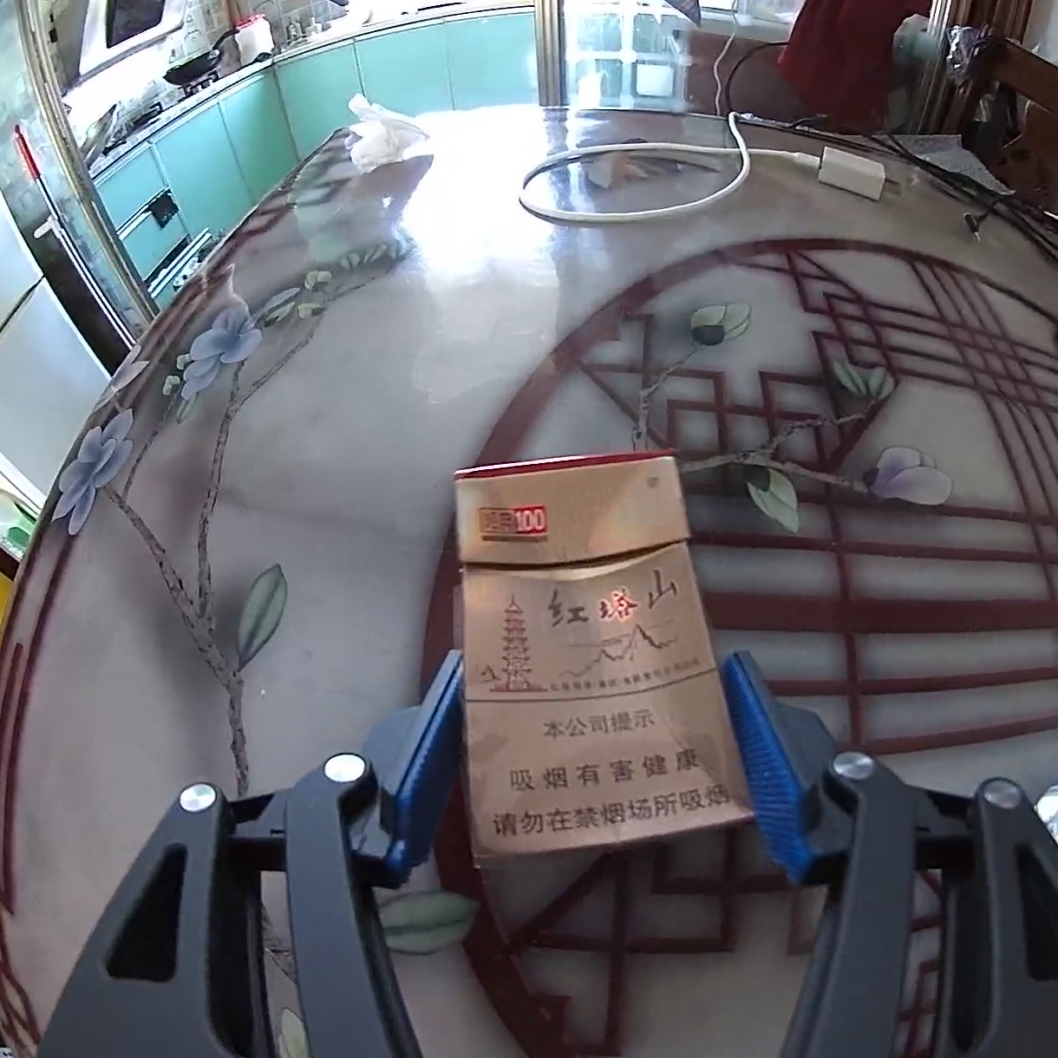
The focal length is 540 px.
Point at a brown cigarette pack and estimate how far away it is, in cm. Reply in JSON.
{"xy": [597, 726], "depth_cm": 10.1}
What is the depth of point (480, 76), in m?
1.577
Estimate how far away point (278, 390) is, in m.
0.176
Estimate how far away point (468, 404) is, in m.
0.170
